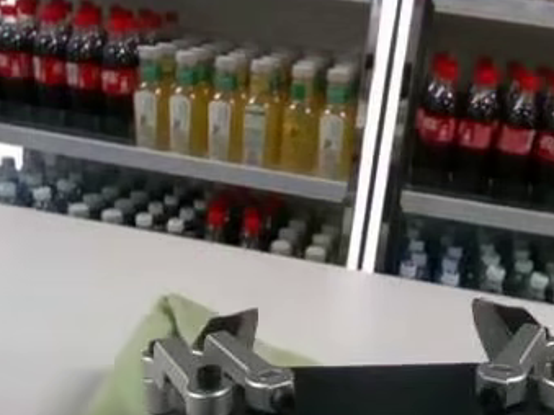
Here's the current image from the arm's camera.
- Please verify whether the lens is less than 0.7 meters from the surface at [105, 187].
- nope
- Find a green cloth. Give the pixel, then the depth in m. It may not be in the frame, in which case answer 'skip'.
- [118, 412], 0.287 meters
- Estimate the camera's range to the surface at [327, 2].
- Approximately 1.236 meters.
